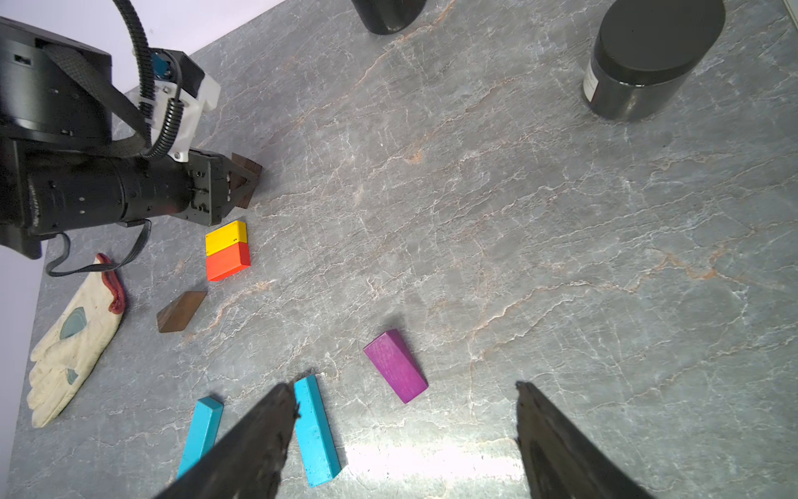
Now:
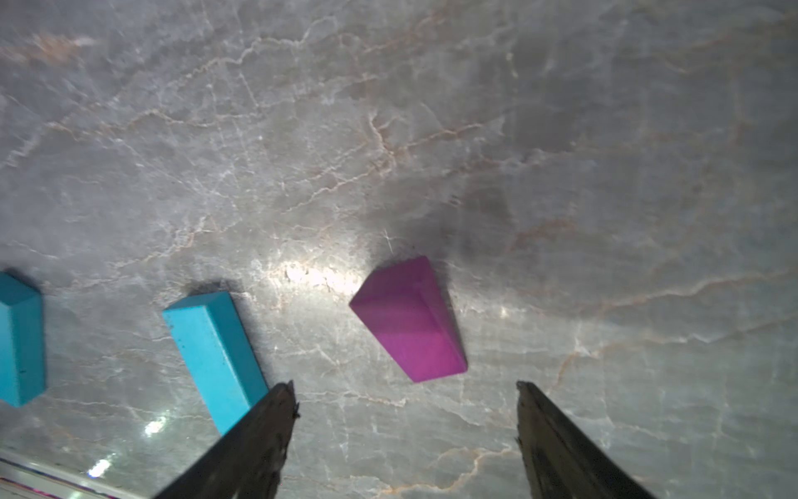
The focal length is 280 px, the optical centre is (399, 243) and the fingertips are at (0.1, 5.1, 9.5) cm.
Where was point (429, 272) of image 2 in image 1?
[395, 333]
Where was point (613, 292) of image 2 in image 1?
[474, 323]
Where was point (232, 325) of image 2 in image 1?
[317, 396]
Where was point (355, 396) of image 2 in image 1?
[377, 426]
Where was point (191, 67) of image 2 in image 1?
[307, 279]
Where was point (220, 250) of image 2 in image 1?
[312, 352]
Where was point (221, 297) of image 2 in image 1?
[311, 378]
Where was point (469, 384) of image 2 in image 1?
[432, 397]
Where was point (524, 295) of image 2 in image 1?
[440, 336]
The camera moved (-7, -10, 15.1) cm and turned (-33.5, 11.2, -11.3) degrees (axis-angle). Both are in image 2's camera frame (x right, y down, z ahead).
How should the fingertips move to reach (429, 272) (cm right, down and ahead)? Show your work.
In image 1: (395, 333)
Lens distortion: small, but non-square pixels can throw off triangulation
Estimated depth ≈ 11.7 cm
Right of the camera = (x − centre x) × depth ÷ focal length = (429 − 399) × 11.7 ÷ 280 = 1.3 cm
Down from the camera = (y − centre y) × depth ÷ focal length = (272 − 243) × 11.7 ÷ 280 = 1.2 cm
From the fingertips = (right, down, depth) − fingertips = (1.3, 1.2, 11.7) − (0.1, 5.1, 9.5) = (1.2, -3.9, 2.2) cm
Would closing now pinch that exact spot? no
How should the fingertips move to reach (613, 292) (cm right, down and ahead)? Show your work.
In image 1: (474, 323)
Lens distortion: small
Without the rotation = (474, 323) rotated by (33.5, -11.2, 11.3) degrees = (416, 163)
Parallax in x = 416 − 613 = -197 px
Pixels from centre = 416 − 399 = 17 px
Depth = (focal length × move right − pixels from centre × move ahead) ÷ parallax = (280 × (-7) − 17 × 15.1) ÷ (-197) = (-1960 − 256.7) ÷ (-197) = -2216.7 ÷ (-197) = 11.3 cm
Right of the camera ≈ 8.7 cm
Down from the camera ≈ 1.8 cm
From the fingertips = (right, down, depth) − fingertips = (8.7, 1.8, 11.3) − (0.1, 5.1, 9.5) = (8.6, -3.3, 1.8) cm
Would closing now pinch that exact spot? no
